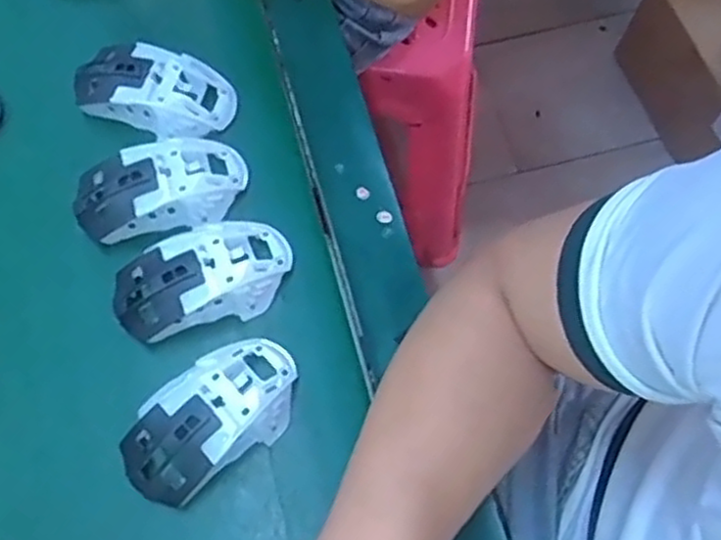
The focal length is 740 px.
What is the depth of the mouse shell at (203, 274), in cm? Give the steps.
Endpoints: (112, 299), (293, 256)
Actual size ≈ 12.4 cm
Apparent size = √((293 − 112)² + (299 − 256)²) = 186 px
Depth = focal length × actual size ÷ apparent size = 740 × 12.4 ÷ 186 = 49.3 cm
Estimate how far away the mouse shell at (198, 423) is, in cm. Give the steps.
Endpoints: (127, 476), (294, 360)
Actual size ≈ 12.6 cm
Apparent size = √((294 − 127)² + (476 − 360)²) = 203 px
Depth = focal length × actual size ÷ apparent size = 740 × 12.6 ÷ 203 = 45.9 cm
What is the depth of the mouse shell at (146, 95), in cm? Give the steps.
Endpoints: (77, 68), (233, 121)
Actual size ≈ 12.2 cm
Apparent size = √((233 − 77)² + (121 − 68)²) = 165 px
Depth = focal length × actual size ÷ apparent size = 740 × 12.2 ÷ 165 = 54.7 cm
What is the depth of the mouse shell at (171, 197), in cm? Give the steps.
Endpoints: (73, 206), (247, 168)
Actual size ≈ 12.5 cm
Apparent size = √((247 − 73)² + (206 − 168)²) = 178 px
Depth = focal length × actual size ÷ apparent size = 740 × 12.5 ÷ 178 = 52.0 cm
